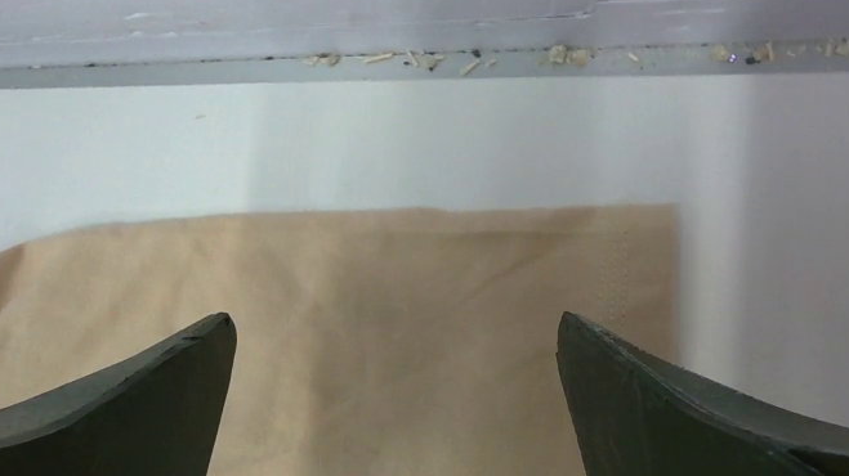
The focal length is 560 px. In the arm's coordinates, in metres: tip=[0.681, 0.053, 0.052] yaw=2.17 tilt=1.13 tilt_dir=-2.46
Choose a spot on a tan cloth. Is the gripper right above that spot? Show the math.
Tan cloth: at (371, 286)
Where the gripper would land: (415, 339)
Error right in the image ≈ -0.015 m
Error up in the image ≈ 0.019 m
Image right, in the arm's axes = (cos(yaw), sin(yaw)) = (cos(2.17), sin(2.17)) = (-0.564, 0.826)
Image up, in the arm's axes = (-sin(yaw), cos(yaw)) = (-0.826, -0.564)
Move = error right · image right + error up · image up = -0.015 · (-0.564, 0.826) + 0.019 · (-0.826, -0.564) = (-0.007, -0.023) m
New position = tip + move = (0.681, 0.053) + (-0.007, -0.023) = (0.674, 0.030) m
Length of the move = √((-0.007)² + (-0.023)²) = 0.024 m
Lined up (within 0.02 m)? 0.024 ≥ 0.02, so no
